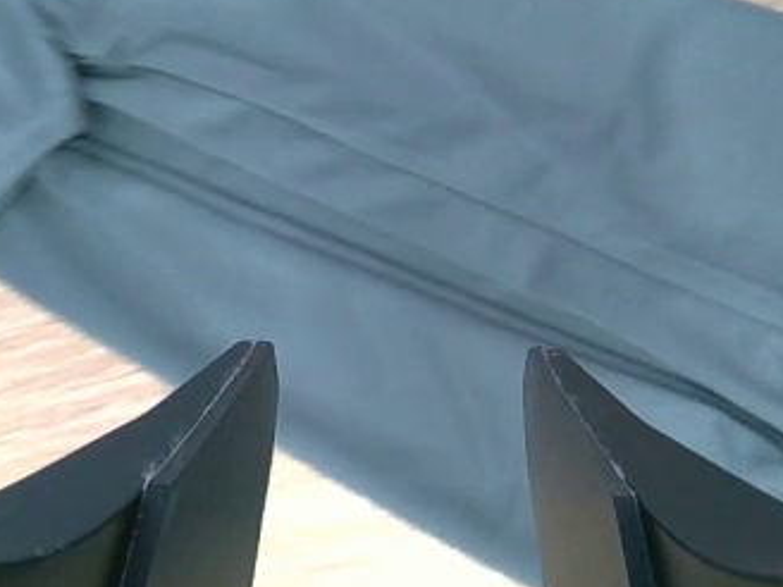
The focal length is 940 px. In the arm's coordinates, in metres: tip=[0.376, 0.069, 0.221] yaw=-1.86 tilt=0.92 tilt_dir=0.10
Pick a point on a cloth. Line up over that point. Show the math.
Cloth: at (213, 101)
Spot straight below the gripper: (655, 277)
Offset right in the picture: about -0.190 m
Offset up in the picture: about 0.069 m
Picture right, in the arm's axes = (cos(yaw), sin(yaw)) = (cos(-1.86), sin(-1.86)) = (-0.285, -0.958)
Picture up, in the arm's axes = (-sin(yaw), cos(yaw)) = (0.958, -0.285)
Move = offset right * picture right + offset up * picture up = -0.190 * (-0.285, -0.958) + 0.069 * (0.958, -0.285) = (0.120, 0.162) m
New position = tip + move = (0.376, 0.069) + (0.120, 0.162) = (0.496, 0.231) m
Length of the move = sqrt(0.120^2 + 0.162^2) = 0.202 m
Lined up before moving (within 0.02 m)? 0.202 >= 0.02, so no
